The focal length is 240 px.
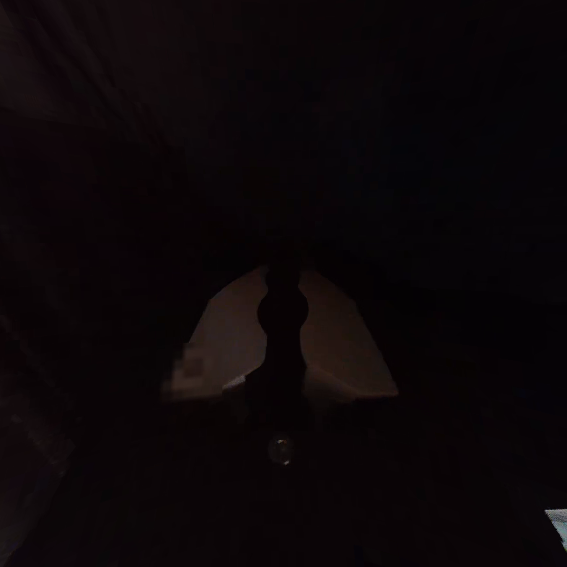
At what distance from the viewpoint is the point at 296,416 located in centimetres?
10.9

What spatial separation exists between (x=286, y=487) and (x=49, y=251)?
4.28 inches

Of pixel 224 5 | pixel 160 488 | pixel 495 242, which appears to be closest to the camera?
pixel 160 488

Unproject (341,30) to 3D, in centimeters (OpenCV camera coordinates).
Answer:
(1.7, -7.3, 6.9)

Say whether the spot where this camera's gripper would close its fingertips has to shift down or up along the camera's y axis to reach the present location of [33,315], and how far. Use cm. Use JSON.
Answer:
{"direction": "down", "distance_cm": 2.2}

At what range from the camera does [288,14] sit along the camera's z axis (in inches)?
2.68

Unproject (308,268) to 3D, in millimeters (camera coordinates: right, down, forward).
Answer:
(12, -7, 109)

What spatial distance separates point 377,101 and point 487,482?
4.04 inches

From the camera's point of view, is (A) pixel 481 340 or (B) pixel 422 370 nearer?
(B) pixel 422 370

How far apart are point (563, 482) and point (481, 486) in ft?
0.162

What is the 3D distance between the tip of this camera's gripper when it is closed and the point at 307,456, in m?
0.106

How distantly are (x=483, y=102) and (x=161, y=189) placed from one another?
4.29 inches

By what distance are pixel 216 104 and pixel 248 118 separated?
0.011 meters

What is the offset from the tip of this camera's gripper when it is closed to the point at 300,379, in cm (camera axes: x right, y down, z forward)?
(0.6, 3.9, -7.3)

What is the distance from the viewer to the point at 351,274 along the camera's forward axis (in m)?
0.107

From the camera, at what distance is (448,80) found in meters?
0.070

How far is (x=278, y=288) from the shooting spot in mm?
105

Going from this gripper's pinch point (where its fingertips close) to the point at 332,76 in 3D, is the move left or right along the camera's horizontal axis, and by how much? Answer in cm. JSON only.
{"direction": "right", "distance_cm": 1.7}

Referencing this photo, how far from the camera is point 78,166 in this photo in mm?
84

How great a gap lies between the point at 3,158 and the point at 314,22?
0.106m

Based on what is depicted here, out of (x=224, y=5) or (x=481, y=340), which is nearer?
(x=224, y=5)

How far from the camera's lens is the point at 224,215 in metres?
0.098

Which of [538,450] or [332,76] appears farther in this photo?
[538,450]

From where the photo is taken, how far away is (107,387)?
9.7cm

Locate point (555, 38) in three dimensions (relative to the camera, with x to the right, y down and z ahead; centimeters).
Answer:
(7.0, -6.3, 6.2)

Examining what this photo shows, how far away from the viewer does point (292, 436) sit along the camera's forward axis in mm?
52

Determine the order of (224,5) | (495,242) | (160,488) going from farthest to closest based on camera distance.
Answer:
(495,242) > (224,5) > (160,488)
